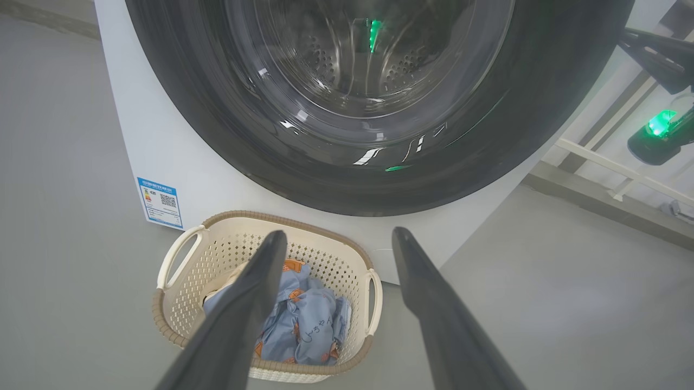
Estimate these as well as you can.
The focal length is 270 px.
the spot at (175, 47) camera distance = 29.0 centimetres.
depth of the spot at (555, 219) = 108.1 centimetres.
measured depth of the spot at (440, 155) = 34.3 centimetres.
